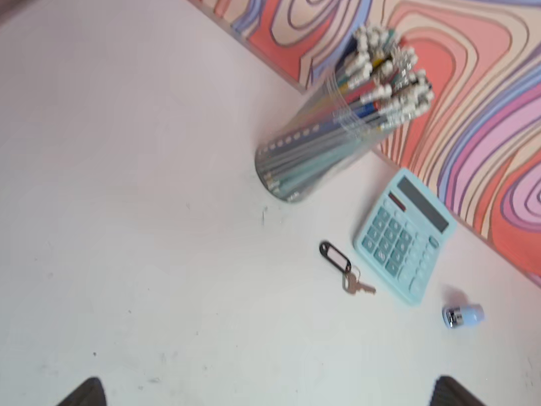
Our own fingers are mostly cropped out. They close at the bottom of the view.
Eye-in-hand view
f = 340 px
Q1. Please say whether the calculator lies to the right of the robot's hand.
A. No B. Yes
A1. B

